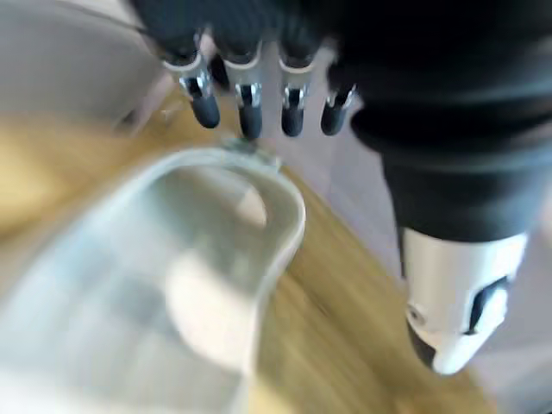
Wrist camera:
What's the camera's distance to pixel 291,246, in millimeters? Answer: The estimated depth of pixel 291,246 from the camera is 240 mm.
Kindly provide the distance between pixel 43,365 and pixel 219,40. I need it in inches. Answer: A string stretched from pixel 43,365 to pixel 219,40 would measure 6.4 in.
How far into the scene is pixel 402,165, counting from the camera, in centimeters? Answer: Seen from the camera, pixel 402,165 lies at a depth of 7.6 cm.
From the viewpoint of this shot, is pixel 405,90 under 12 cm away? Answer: yes
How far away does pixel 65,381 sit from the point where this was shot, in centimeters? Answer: Pixel 65,381 is at a depth of 12.9 cm.
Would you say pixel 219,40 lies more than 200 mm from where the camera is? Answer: no
